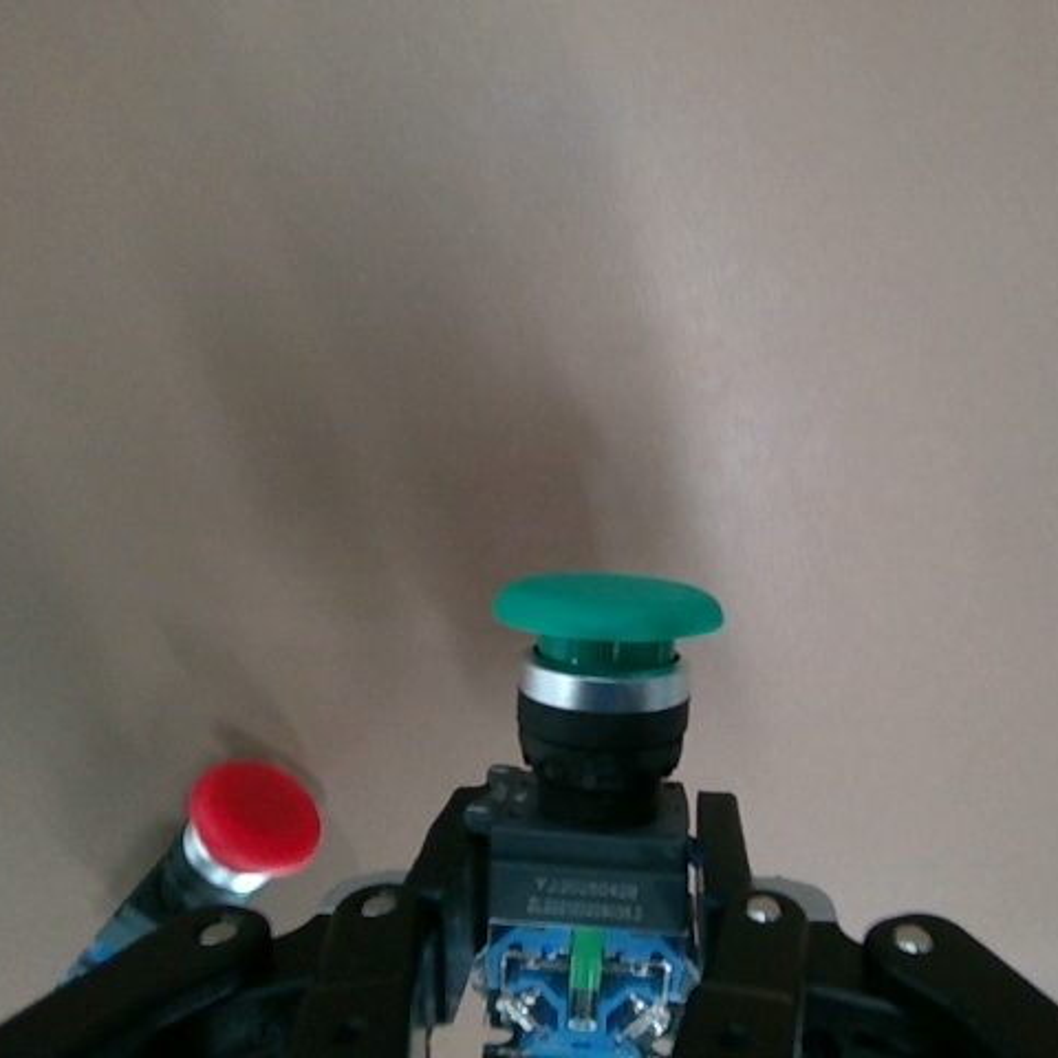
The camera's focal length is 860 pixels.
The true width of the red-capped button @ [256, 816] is 0.034 m.
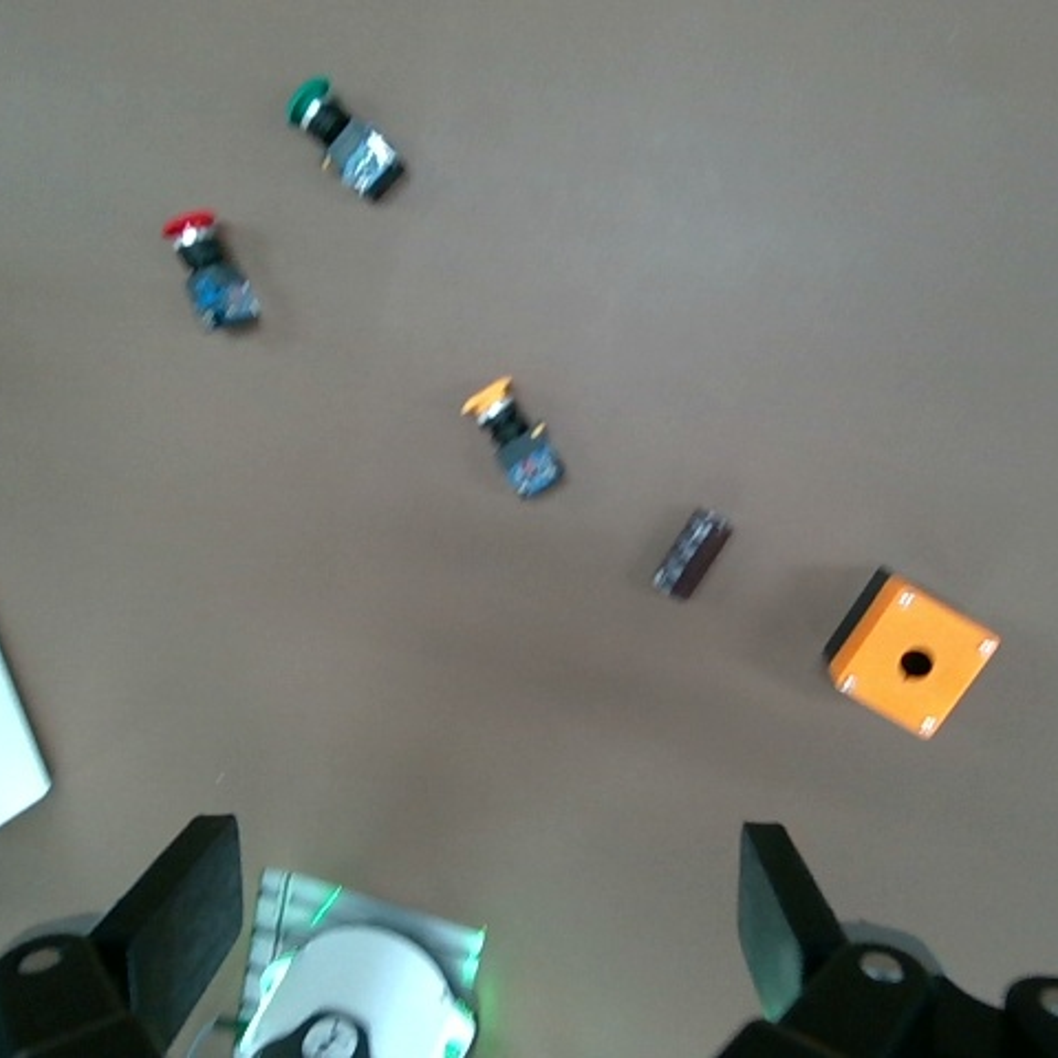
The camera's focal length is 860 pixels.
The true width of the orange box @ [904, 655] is 0.087 m.
